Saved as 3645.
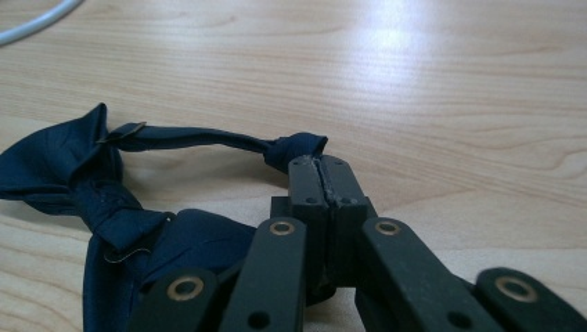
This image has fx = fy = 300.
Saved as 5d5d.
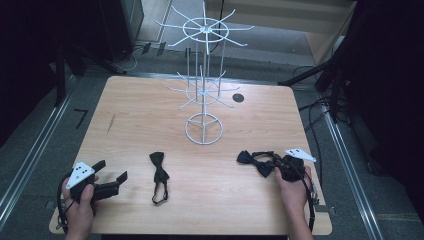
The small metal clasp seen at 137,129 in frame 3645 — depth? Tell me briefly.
9.8 cm, roughly.
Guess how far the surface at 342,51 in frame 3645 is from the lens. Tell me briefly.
16.1 cm.
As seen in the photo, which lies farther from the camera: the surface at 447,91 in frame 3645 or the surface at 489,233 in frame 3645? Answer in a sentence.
The surface at 447,91 in frame 3645 is the farther one.
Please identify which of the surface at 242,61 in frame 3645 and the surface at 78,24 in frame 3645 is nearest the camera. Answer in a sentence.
The surface at 242,61 in frame 3645 sits closer.
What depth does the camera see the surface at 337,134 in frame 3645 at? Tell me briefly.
Around 13.2 cm.
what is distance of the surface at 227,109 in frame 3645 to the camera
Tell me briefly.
About 14.1 cm.
